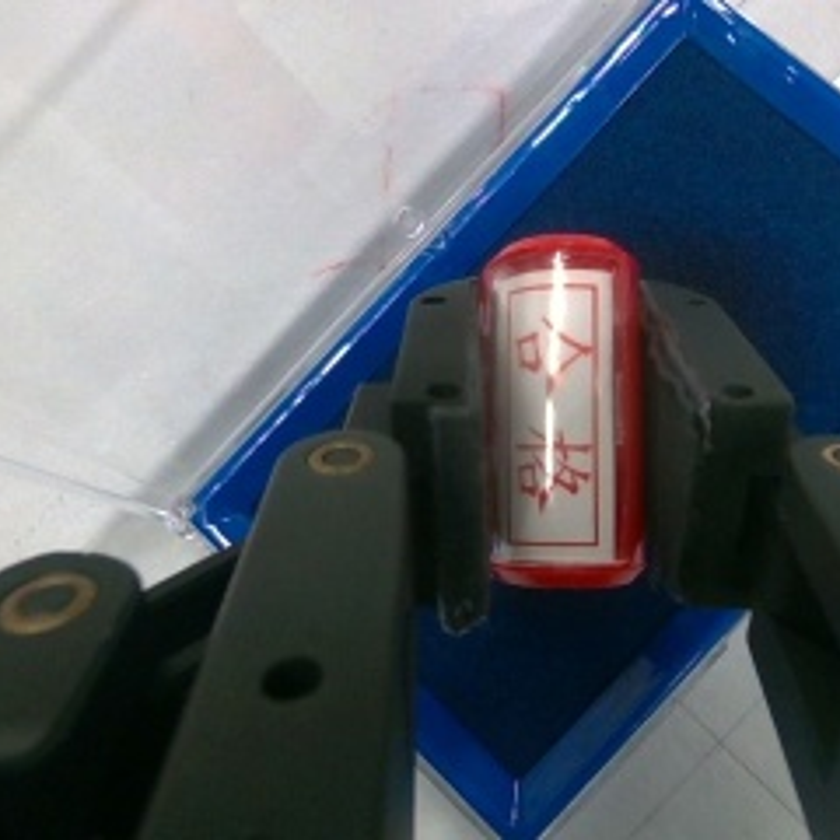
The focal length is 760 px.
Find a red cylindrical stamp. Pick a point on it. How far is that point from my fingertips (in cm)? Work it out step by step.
Where the fingertips would meet: pixel (537, 387), depth ≈ 10.8 cm
Red cylindrical stamp: pixel (558, 288), depth ≈ 10.3 cm
Forward = object depth - fingertip depth = 10.3 - 10.8 = -0.5 cm
Right of the fingertips ≈ 0.3 cm
Down from the fingertips ≈ -1.3 cm
Total distance = √(forward² + right² + down²) = √((-0.5)² + 0.3² + (-1.3)²) = 1.4 cm
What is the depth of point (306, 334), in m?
0.15
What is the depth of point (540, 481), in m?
0.10
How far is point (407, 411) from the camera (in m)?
0.08
